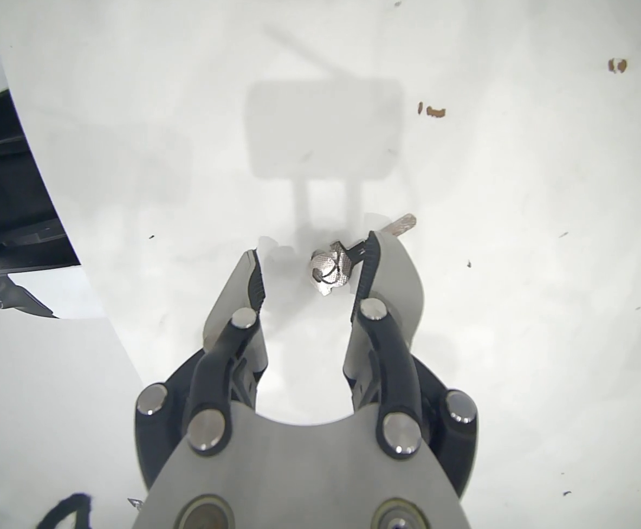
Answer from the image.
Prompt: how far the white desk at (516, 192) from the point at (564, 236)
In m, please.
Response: 0.038 m.

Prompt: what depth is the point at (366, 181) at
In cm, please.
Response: 12.2 cm.

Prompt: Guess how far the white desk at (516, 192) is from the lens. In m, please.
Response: 0.119 m.

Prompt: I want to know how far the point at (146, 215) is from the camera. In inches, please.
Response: 5.4 in.

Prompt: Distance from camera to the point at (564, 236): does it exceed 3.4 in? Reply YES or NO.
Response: YES.

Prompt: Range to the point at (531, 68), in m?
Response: 0.097 m.

